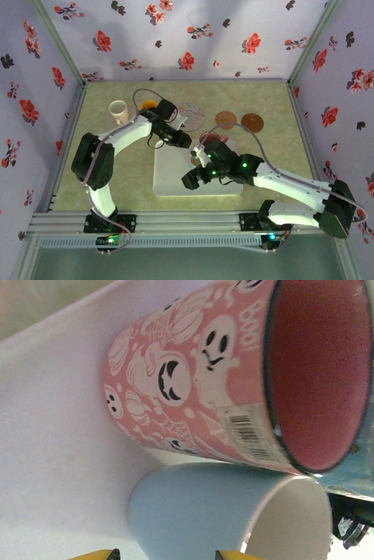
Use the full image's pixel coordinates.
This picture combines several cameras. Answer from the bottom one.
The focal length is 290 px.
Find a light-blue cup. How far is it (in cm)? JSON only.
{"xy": [200, 522], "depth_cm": 13.3}
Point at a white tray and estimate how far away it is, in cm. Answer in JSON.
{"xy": [16, 464], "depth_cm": 15.5}
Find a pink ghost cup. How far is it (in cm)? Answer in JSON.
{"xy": [184, 374], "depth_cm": 11.1}
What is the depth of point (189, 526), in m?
0.137
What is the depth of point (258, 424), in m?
0.095
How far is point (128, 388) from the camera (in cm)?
14.7
